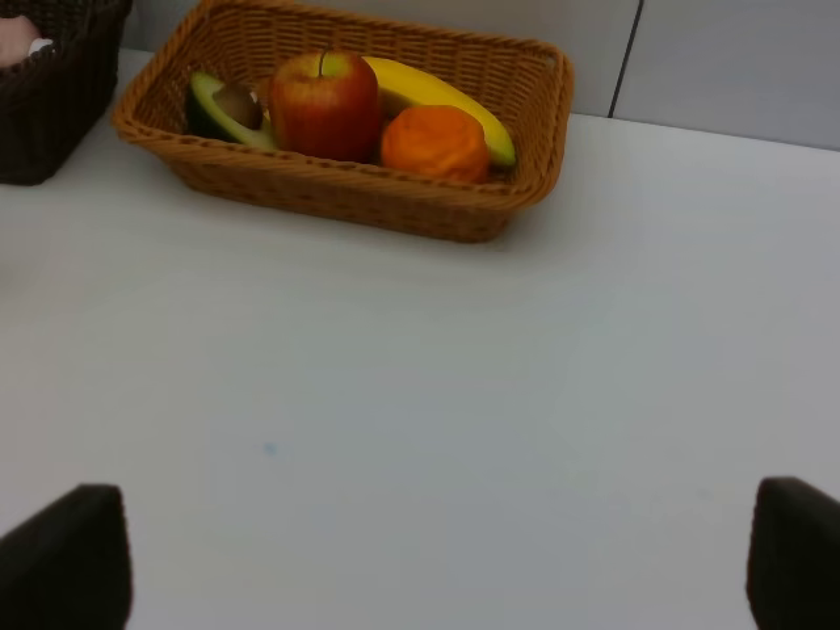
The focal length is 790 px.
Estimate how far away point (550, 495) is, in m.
0.427
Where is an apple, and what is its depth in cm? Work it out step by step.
Pixel: (324, 105)
Edges: (265, 98), (380, 110)
Apparent size = sqrt((380 - 265)^2 + (110 - 98)^2) = 116 px
Real size ≈ 7.9 cm
Depth = focal length * real size / apparent size = 790 * 7.9 / 116 = 53.8 cm
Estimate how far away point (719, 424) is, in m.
0.465
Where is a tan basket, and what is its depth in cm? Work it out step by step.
Pixel: (549, 91)
Edges: (131, 81), (564, 152)
Apparent size = sqrt((564 - 131)^2 + (152 - 81)^2) = 439 px
Real size ≈ 29.6 cm
Depth = focal length * real size / apparent size = 790 * 29.6 / 439 = 53.3 cm
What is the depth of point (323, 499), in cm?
41.8
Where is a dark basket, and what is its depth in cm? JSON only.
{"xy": [53, 91], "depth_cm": 53.1}
